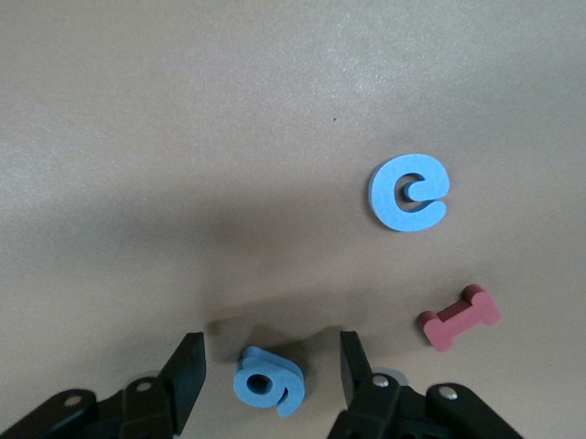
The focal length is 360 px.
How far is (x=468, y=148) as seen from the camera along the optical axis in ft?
0.476

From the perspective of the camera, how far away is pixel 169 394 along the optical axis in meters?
0.117

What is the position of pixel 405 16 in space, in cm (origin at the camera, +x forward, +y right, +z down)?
(13.5, 4.2, -7.9)

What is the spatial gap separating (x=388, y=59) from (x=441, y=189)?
0.181 ft

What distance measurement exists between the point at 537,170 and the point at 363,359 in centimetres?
10.7

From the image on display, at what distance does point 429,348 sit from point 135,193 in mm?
148

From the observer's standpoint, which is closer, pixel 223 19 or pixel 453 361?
pixel 223 19

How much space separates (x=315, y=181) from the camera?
0.147 meters

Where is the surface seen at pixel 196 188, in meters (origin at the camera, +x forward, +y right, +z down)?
(0.147, -0.041, -0.013)

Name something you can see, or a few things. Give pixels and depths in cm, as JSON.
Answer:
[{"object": "blue letter", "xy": [267, 384], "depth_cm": 16.3}]

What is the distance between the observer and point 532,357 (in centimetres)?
16.5

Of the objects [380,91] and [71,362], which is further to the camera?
[71,362]

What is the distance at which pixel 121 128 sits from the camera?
0.465 ft

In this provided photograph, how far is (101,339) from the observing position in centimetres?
16.0

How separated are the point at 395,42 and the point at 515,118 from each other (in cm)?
5.8

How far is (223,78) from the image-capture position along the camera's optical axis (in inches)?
5.44

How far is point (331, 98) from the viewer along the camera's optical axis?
0.141 meters
